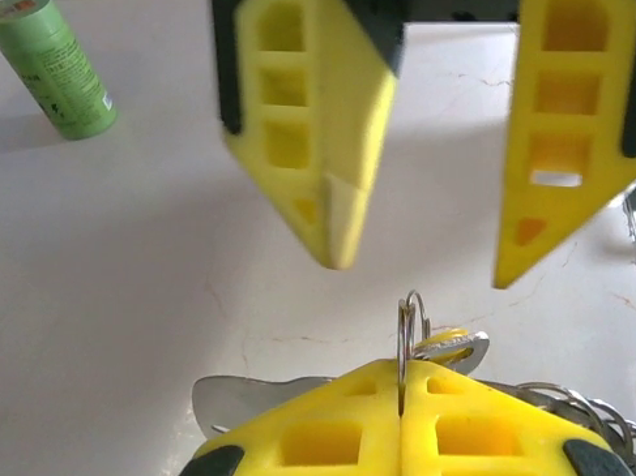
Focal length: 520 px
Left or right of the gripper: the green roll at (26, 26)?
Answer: Left, judging by the image.
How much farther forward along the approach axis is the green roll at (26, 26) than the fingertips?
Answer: Approximately 12.2 in.
